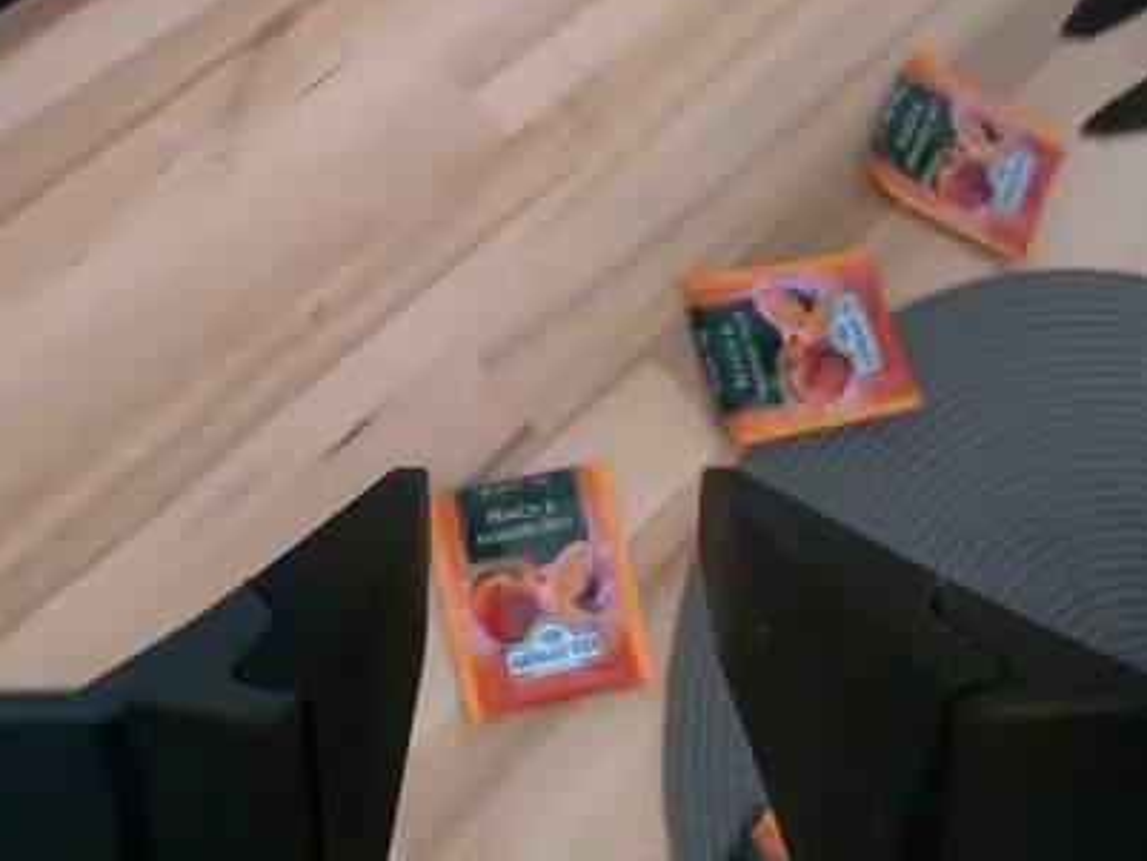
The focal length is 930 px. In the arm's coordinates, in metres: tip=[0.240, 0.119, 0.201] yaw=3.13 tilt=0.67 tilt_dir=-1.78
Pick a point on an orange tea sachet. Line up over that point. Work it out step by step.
Orange tea sachet: pixel (530, 559)
Where the gripper would land: (426, 599)
Offset right in the image ≈ 0.035 m
Offset up in the image ≈ 0.012 m
Image right, in the arm's axes = (cos(yaw), sin(yaw)) = (cos(3.13), sin(3.13)) = (-1.000, 0.012)
Image up, in the arm's axes = (-sin(yaw), cos(yaw)) = (-0.012, -1.000)
Move = offset right × image right + offset up × image up = 0.035 × (-1.000, 0.012) + 0.012 × (-0.012, -1.000) = (-0.035, -0.012) m
Target = tip + move = (0.240, 0.119) + (-0.035, -0.012) = (0.205, 0.107) m
Distance to move = √((-0.035)² + (-0.012)²) = 0.037 m
Lined up before moving (within 0.02 m)? 0.037 ≥ 0.02, so no
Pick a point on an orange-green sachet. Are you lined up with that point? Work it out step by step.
Orange-green sachet: pixel (965, 164)
Where the gripper would land: (426, 599)
Offset right in the image ≈ 0.214 m
Offset up in the image ≈ 0.168 m
Image right, in the arm's axes = (cos(yaw), sin(yaw)) = (cos(3.13), sin(3.13)) = (-1.000, 0.012)
Image up, in the arm's axes = (-sin(yaw), cos(yaw)) = (-0.012, -1.000)
Move = offset right × image right + offset up × image up = 0.214 × (-1.000, 0.012) + 0.168 × (-0.012, -1.000) = (-0.216, -0.165) m
Target = tip + move = (0.240, 0.119) + (-0.216, -0.165) = (0.024, -0.046) m
Distance to move = √((-0.216)² + (-0.165)²) = 0.272 m
Lined up (within 0.02 m)? 0.272 ≥ 0.02, so no
